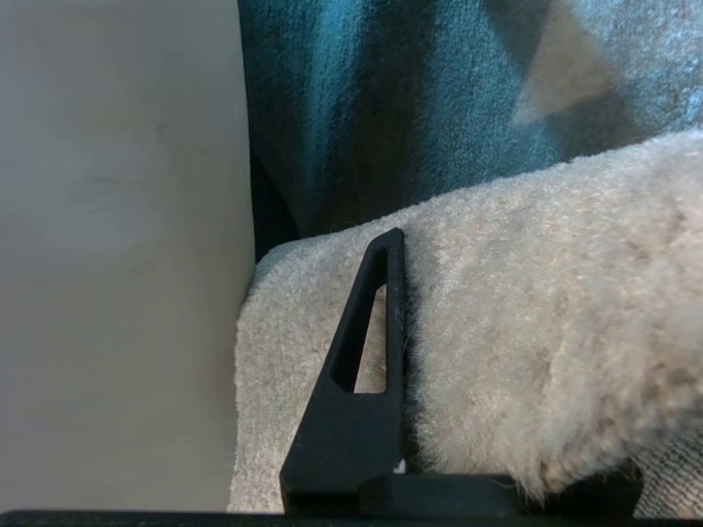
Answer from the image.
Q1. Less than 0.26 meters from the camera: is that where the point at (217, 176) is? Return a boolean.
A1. true

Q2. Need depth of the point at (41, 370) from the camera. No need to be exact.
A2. 0.15 meters

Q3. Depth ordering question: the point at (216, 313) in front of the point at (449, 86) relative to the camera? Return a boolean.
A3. true

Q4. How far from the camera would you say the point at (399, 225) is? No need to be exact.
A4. 0.14 meters

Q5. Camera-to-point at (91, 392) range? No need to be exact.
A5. 0.17 meters

